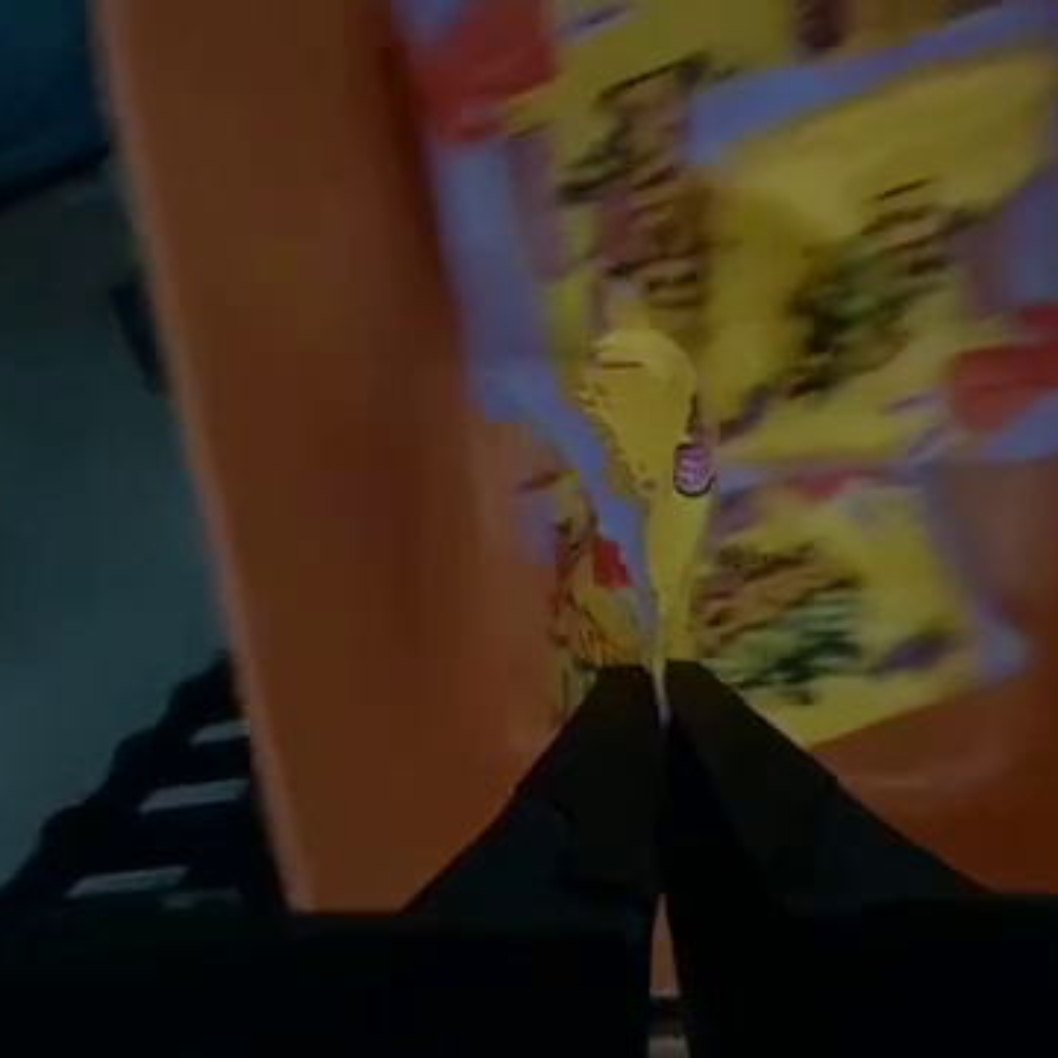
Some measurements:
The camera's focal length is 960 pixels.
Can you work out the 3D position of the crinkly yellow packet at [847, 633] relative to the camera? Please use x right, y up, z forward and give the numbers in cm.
[6.1, -2.0, 19.0]
